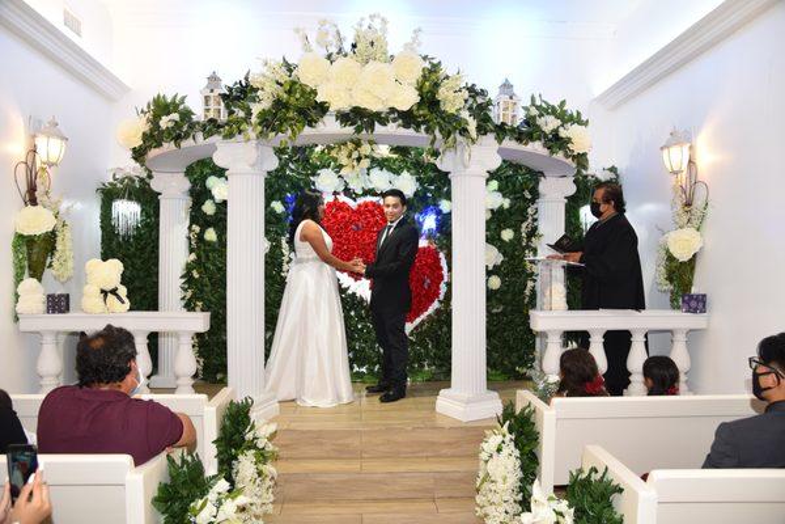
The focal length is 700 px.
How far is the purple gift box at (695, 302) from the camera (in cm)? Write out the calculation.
Edge pixels: (681, 303), (707, 303)
Physical size ≈ 23.2 cm
Size in the image = 707 − 681 = 26 px
Depth = focal length × physical size / size in the image = 700 × 23.2 / 26 = 624.6 cm
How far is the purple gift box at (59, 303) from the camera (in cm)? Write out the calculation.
Edge pixels: (45, 303), (70, 303)
Physical size ≈ 21.3 cm
Size in the image = 70 − 45 = 25 px
Depth = focal length × physical size / size in the image = 700 × 21.3 / 25 = 596.4 cm
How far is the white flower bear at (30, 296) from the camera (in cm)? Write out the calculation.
Edge pixels: (30, 277), (30, 314)
Physical size ≈ 31.9 cm
Size in the image = 314 − 277 = 37 px
Depth = focal length × physical size / size in the image = 700 × 31.9 / 37 = 603.5 cm
